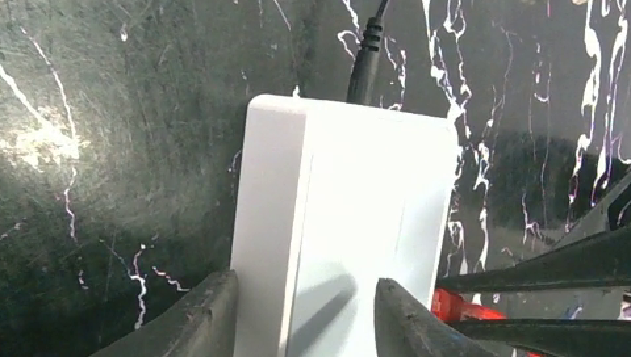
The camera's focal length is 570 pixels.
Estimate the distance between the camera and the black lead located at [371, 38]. ~17 cm
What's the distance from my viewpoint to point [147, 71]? ~12 cm
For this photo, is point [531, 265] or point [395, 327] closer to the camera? point [395, 327]
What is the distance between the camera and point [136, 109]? ~12 cm
